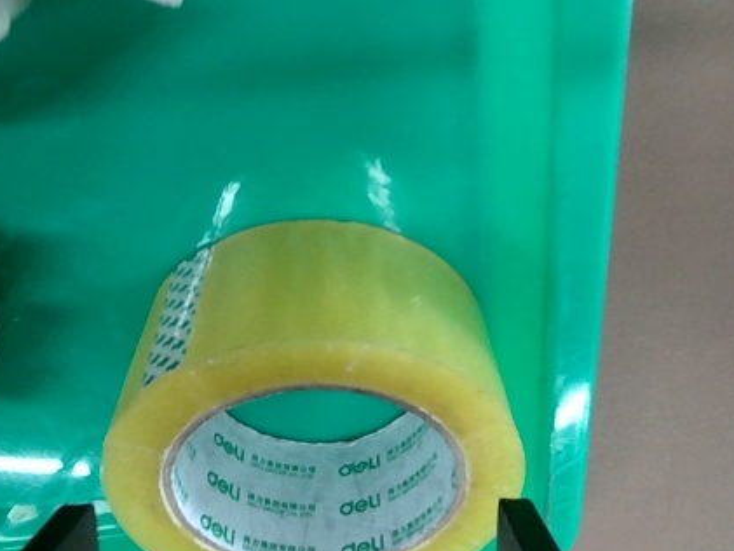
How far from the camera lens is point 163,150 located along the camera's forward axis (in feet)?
0.536

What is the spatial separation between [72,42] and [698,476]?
0.262m

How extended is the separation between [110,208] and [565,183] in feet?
0.373

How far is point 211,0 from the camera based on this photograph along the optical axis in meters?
0.143

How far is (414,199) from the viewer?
17.8 cm

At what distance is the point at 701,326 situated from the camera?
0.717 ft

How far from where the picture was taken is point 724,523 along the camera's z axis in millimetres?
287

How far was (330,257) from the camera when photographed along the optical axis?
0.168 m

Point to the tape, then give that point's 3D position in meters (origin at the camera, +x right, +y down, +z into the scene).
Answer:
[305, 410], at (-0.020, 0.044, 0.224)

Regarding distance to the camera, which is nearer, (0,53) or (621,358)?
(0,53)

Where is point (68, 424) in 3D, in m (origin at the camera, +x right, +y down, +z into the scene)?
(-0.098, 0.049, 0.219)

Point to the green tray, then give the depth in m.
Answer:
(478, 95), 0.161 m

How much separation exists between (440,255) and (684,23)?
0.082 metres

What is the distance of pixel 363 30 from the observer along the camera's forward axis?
0.492 feet

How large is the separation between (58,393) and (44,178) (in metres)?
0.078

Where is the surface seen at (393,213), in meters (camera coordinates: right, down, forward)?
(0.007, -0.017, 0.180)

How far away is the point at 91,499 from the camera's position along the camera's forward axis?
24.3 cm

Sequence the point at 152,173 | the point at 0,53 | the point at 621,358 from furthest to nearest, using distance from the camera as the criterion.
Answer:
the point at 621,358
the point at 152,173
the point at 0,53

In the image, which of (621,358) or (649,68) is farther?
(621,358)
